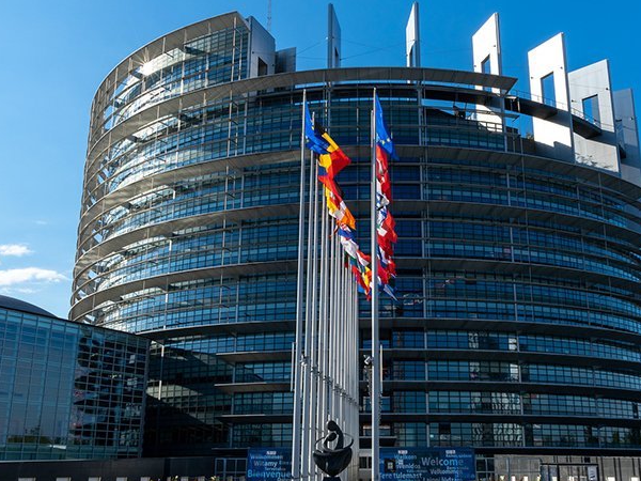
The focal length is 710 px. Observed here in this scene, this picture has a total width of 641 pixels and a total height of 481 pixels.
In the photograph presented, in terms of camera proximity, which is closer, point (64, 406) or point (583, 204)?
point (64, 406)

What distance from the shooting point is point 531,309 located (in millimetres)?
72270

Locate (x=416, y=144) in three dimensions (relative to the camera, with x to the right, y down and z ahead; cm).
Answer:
(1017, -1016, 7505)

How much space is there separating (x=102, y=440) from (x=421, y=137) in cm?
4312

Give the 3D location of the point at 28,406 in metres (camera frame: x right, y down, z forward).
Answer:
(-23.05, 13.13, 58.29)

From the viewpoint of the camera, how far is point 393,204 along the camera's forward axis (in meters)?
73.1

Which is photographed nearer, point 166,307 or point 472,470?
point 472,470

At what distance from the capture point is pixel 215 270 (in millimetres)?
74481

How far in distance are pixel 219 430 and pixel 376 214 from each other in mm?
48161

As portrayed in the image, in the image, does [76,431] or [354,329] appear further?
[76,431]

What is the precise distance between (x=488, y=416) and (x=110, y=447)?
35456 mm

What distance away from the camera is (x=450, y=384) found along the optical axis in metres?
68.6

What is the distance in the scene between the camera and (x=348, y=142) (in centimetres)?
7639

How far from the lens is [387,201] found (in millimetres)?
32503

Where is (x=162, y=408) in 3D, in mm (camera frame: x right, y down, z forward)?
(-16585, 17779, 76943)

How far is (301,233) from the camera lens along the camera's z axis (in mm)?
37988

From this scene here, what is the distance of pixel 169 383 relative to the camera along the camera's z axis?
76607 millimetres

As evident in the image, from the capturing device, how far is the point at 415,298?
69.7m

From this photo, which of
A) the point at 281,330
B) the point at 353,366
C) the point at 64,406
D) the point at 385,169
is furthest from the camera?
the point at 281,330

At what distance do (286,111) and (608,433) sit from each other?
47.8m

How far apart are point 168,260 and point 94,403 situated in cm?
1861

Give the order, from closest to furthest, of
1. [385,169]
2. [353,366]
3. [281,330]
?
1. [385,169]
2. [353,366]
3. [281,330]

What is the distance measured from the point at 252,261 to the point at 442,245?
19.7 metres
